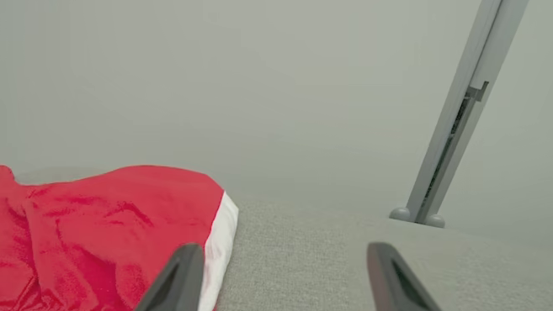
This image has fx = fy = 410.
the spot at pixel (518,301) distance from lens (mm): 337
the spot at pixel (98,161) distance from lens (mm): 855
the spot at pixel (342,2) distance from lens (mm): 716
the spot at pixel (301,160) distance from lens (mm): 816
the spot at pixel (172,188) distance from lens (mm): 405
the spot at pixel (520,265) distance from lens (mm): 411
